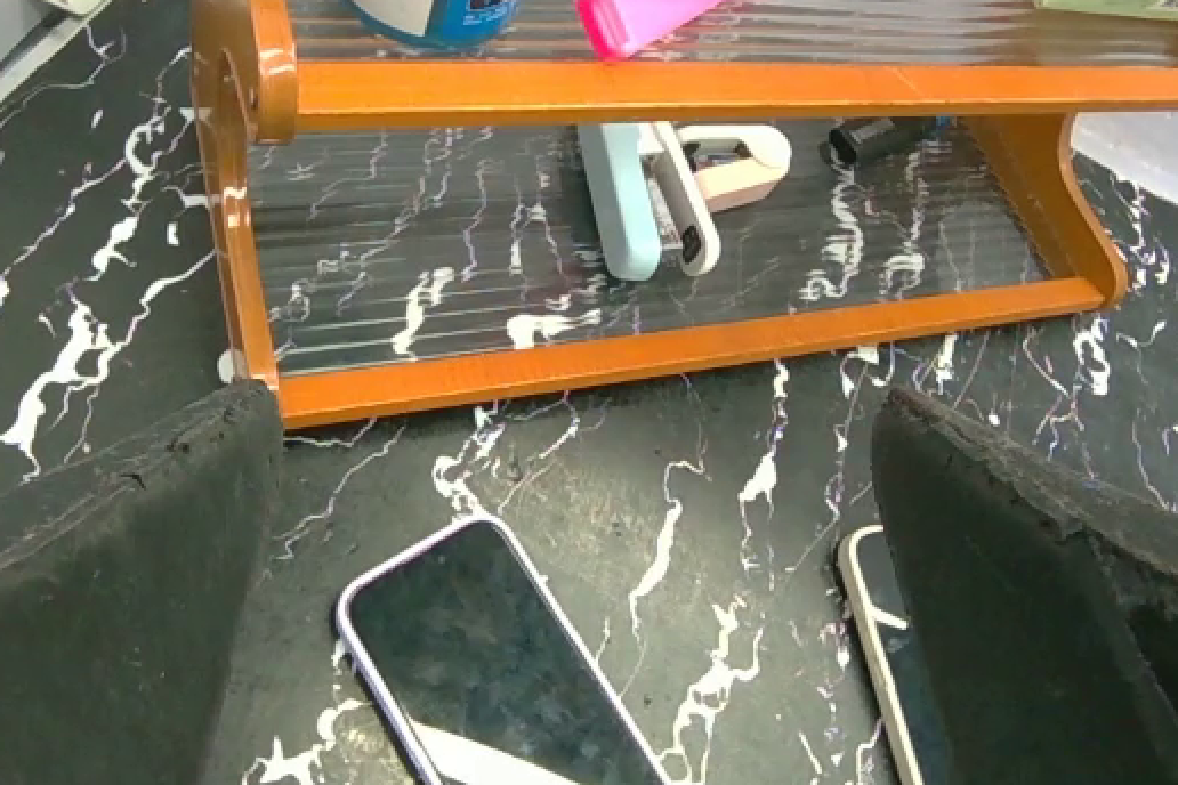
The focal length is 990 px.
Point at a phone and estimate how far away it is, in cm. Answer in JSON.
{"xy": [530, 754], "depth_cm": 36.7}
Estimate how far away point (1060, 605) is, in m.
0.090
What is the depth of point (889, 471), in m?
0.140
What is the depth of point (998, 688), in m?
0.104
